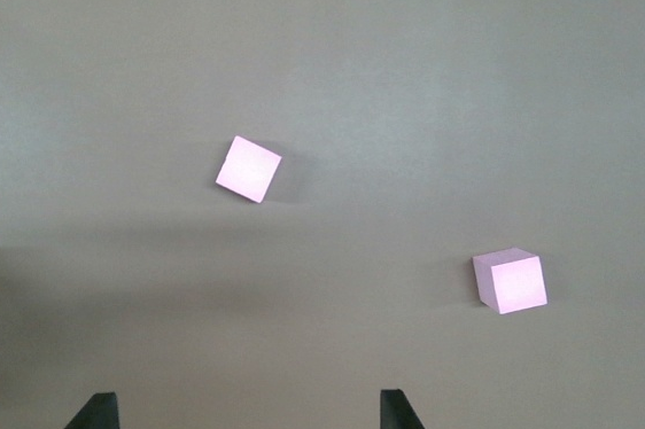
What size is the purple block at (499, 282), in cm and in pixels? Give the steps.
True size ≈ 7.7 cm
Edges: (477, 287), (541, 273)
Apparent size = √((541 - 477)² + (287 - 273)²) = 66 px
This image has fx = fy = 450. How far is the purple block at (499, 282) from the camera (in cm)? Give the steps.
Distance from the camera = focal length · true size / apparent size = 450 · 7.7 / 66 = 52.5 cm
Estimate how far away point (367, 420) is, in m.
0.63
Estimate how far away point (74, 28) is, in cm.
56.7
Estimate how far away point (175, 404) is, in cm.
63.5
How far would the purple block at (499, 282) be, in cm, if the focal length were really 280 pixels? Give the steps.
Distance from the camera = focal length · true size / apparent size = 280 · 7.7 / 66 = 32.7 cm
